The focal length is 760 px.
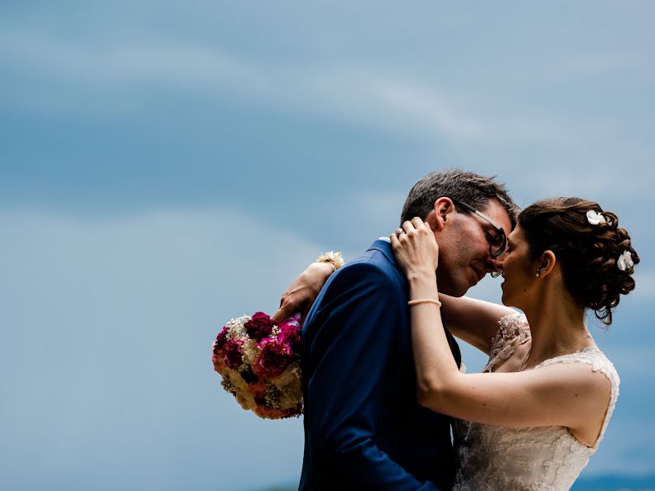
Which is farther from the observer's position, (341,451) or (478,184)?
(478,184)

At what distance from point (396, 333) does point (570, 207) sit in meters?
1.25

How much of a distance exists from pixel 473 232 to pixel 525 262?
0.34 meters

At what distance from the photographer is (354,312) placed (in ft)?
11.7

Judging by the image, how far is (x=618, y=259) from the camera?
414 cm

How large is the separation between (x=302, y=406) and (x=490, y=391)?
112 cm

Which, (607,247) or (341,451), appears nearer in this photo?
(341,451)

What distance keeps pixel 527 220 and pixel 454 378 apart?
109 cm

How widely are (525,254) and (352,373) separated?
131 cm

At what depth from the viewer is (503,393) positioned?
3.78 metres

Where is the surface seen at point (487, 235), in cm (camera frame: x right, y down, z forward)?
(88, -6, 419)

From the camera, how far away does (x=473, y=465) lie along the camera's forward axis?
4.27 metres

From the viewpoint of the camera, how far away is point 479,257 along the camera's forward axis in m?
4.19

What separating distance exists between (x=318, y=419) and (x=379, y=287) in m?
0.68

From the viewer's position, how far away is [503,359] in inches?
189

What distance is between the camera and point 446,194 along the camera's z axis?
13.7 feet

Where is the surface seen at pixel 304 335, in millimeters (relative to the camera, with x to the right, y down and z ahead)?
(-121, 475, 4011)

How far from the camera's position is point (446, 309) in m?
5.14

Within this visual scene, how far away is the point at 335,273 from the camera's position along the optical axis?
374 centimetres

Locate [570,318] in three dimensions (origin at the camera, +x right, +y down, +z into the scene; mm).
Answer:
(1368, 414, 4277)
